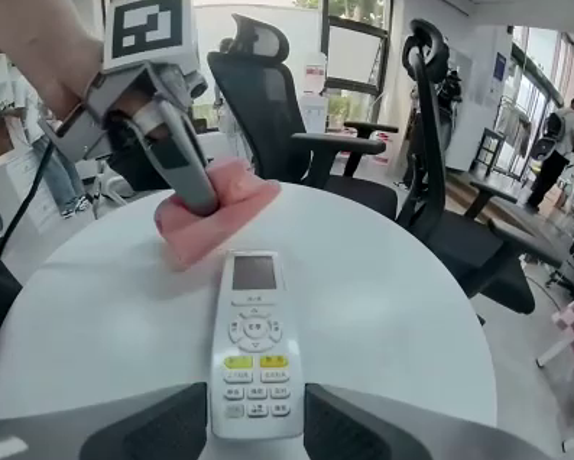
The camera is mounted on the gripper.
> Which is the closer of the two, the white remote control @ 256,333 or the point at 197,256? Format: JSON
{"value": "white remote control @ 256,333"}
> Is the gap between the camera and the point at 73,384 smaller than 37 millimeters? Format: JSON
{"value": false}
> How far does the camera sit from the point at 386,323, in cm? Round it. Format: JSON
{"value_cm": 17}
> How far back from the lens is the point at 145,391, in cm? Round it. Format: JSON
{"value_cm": 10}
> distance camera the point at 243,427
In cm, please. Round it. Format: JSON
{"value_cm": 8}
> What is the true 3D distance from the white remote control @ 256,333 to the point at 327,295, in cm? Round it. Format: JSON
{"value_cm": 9}
